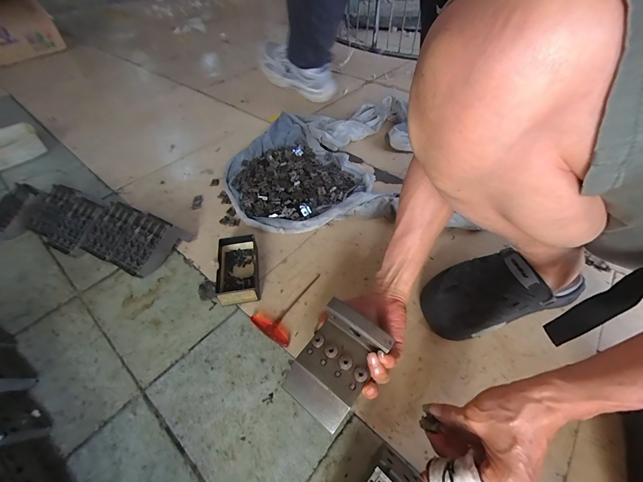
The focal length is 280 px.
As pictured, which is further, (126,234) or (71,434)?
(126,234)

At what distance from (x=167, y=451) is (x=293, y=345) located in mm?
207

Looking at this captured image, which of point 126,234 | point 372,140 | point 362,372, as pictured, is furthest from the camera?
point 372,140

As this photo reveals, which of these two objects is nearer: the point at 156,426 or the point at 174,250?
the point at 156,426

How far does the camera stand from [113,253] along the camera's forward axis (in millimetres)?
563

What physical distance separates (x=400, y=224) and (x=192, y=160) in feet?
2.166

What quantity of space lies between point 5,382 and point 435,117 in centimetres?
61.7

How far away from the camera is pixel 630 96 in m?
0.138

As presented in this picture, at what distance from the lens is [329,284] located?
52.8cm

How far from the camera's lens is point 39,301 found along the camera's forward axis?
1.693 feet

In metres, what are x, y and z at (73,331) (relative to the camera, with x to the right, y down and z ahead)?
(-0.428, 0.155, 0.491)

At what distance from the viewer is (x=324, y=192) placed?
0.695 metres

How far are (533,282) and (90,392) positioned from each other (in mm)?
665

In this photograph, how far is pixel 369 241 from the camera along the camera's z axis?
0.594 m

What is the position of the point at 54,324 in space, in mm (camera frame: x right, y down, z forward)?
(-463, 146, 494)

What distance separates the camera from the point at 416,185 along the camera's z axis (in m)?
0.406

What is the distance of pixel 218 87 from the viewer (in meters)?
1.155

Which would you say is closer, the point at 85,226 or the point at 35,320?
the point at 35,320

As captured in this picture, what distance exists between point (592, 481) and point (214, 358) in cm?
51.4

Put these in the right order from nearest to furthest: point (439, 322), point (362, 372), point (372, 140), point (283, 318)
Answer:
point (362, 372) → point (439, 322) → point (283, 318) → point (372, 140)

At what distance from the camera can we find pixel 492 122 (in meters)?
0.152

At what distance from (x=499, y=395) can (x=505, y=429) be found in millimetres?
28

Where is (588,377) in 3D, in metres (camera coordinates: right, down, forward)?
(0.229, 0.118, 0.244)
